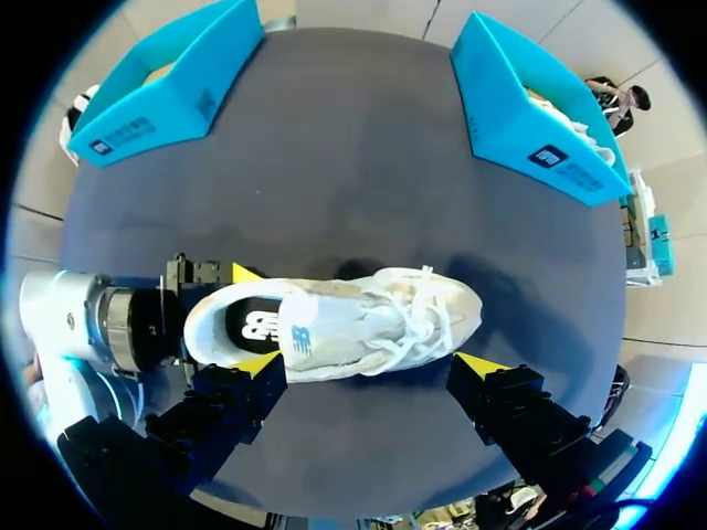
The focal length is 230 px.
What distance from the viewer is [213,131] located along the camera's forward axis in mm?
246

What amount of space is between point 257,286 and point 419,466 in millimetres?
348

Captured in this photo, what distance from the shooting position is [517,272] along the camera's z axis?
29.8 centimetres

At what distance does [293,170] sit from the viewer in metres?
0.261

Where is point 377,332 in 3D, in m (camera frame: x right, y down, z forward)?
(0.006, 0.047, 0.174)

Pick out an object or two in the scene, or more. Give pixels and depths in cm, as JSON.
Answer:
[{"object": "shoe", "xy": [344, 325], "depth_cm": 16.8}]

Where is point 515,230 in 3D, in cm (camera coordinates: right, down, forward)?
(22.4, -6.3, 30.1)

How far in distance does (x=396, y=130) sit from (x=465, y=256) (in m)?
0.199

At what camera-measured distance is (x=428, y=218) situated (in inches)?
11.07

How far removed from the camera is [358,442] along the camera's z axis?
25.3cm

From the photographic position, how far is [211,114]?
232 mm

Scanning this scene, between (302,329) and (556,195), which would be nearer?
(302,329)

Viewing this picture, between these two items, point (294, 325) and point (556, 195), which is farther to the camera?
point (556, 195)

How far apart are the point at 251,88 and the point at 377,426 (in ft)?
1.785

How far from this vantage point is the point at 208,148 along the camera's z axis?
0.802 ft

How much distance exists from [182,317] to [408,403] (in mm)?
280

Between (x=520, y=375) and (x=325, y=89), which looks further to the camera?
(x=325, y=89)

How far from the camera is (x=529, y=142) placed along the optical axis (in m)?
0.227
